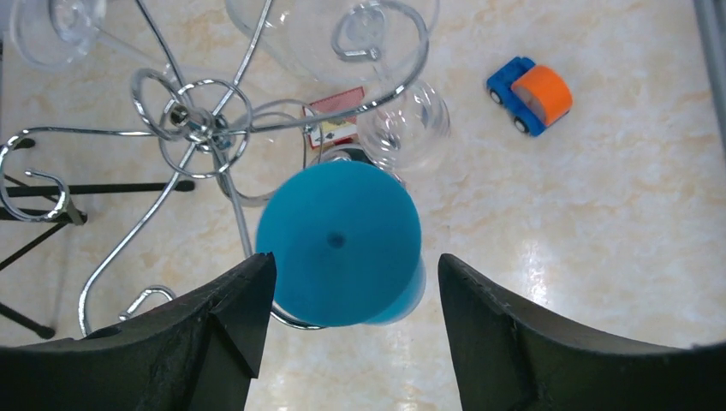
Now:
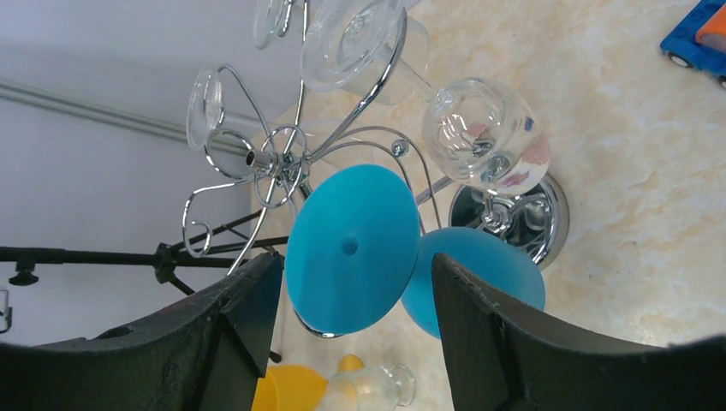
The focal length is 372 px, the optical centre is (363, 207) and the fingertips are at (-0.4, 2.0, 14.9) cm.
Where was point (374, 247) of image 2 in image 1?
[366, 242]
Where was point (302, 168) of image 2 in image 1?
[247, 140]
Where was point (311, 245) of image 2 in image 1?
[290, 236]
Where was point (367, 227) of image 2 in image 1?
[358, 222]
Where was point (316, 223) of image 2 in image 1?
[297, 213]
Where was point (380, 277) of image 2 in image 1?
[374, 273]
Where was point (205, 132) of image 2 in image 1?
[62, 49]
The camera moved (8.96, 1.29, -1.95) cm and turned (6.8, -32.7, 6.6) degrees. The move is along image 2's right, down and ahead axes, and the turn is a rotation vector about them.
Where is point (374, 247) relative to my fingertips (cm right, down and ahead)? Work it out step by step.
In image 1: (366, 242)
Lens distortion: small
Without the rotation = (366, 242) rotated by (-6.8, 32.7, -6.6) degrees = (617, 285)
Disparity in x = 617 - 374 = 243 px
Pixels from centre = 617 - 363 = 254 px
Depth = (focal length * move right - pixels from centre * move ahead) / disparity = (372 * 8.96 - 254 * (-1.95)) / 243 = (3333.12 - (-495.3)) / 243 = 3828.42 / 243 = 15.8 cm
Right of the camera = (x - centre x) * depth / focal length = (374 - 363) * 15.8 / 372 = 0.5 cm
Down from the camera = (y - centre y) * depth / focal length = (247 - 207) * 15.8 / 372 = 1.7 cm
Offset = (right, down, depth) - fingertips = (0.5, 1.7, 15.8) - (-0.4, 2.0, 14.9) = (0.9, -0.3, 0.9) cm
Between the fingers? maybe
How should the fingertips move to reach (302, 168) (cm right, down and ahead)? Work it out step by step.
In image 1: (247, 140)
Lens distortion: small
Without the rotation = (247, 140) rotated by (-6.8, 32.7, -6.6) degrees = (461, 188)
Disparity in x = 461 - 302 = 159 px
Pixels from centre = 461 - 363 = 98 px
Depth = (focal length * move right - pixels from centre * move ahead) / disparity = (372 * 8.96 - 98 * (-1.95)) / 159 = (3333.12 - (-191.1)) / 159 = 3524.22 / 159 = 22.2 cm
Right of the camera = (x - centre x) * depth / focal length = (302 - 363) * 22.2 / 372 = -3.6 cm
Down from the camera = (y - centre y) * depth / focal length = (168 - 207) * 22.2 / 372 = -2.3 cm
Offset = (right, down, depth) - fingertips = (-3.6, -2.3, 22.2) - (-0.4, 2.0, 14.9) = (-3.2, -4.3, 7.3) cm
Between the fingers? no
